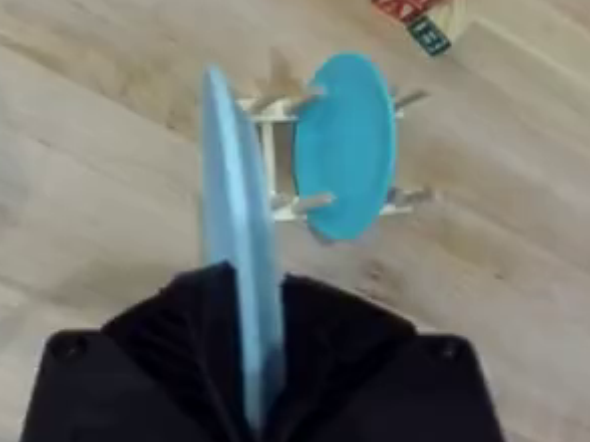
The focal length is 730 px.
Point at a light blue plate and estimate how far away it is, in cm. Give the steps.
Pixel: (344, 145)
Edges: (345, 55), (345, 240)
Span in pixels = 240 − 55 = 185 px
Physical span ≈ 11.2 cm
Distance = focal length × physical span ÷ span in pixels = 730 × 11.2 ÷ 185 = 44.2 cm
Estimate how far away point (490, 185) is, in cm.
55.8
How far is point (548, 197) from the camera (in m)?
0.57
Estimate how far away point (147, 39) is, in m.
0.49
